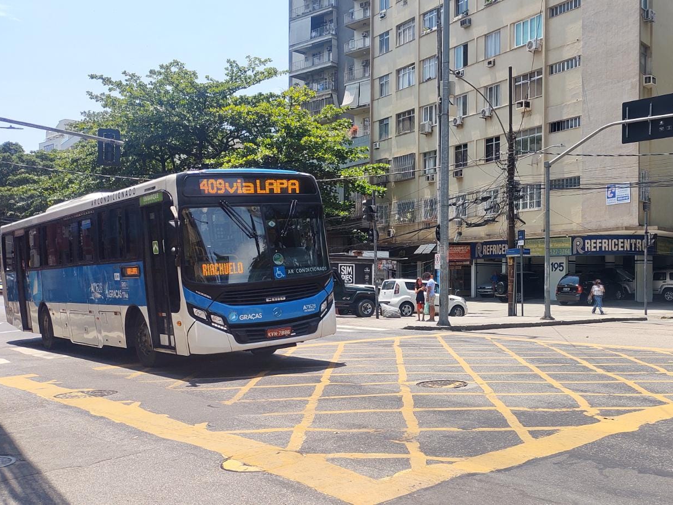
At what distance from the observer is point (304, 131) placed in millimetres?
38834

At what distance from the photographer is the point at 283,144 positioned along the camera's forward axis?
3817cm

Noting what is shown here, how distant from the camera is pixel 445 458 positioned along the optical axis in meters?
5.99

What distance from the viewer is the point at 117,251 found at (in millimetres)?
12944

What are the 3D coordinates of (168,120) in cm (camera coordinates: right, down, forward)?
(-893, -700, 3670)

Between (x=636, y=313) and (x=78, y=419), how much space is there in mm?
27841

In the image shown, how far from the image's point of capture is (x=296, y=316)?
455 inches

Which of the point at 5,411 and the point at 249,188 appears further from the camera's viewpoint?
the point at 249,188

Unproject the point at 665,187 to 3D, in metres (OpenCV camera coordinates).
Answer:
(17.21, -3.40, 36.23)

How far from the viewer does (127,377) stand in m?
11.4

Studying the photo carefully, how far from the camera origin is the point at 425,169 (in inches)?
1778

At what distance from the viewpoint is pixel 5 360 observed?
46.6ft

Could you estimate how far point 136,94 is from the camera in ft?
123

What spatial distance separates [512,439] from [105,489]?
3686 mm

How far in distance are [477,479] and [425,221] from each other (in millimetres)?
40086

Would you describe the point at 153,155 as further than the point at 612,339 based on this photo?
Yes

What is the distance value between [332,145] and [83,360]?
27.2m

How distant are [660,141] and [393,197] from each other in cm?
1774

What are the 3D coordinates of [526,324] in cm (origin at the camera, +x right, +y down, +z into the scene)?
(628, 236, 2282)

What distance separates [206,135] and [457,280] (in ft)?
61.3

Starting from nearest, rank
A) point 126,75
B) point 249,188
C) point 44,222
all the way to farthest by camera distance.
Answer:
point 249,188, point 44,222, point 126,75

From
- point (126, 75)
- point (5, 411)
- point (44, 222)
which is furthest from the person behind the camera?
point (126, 75)
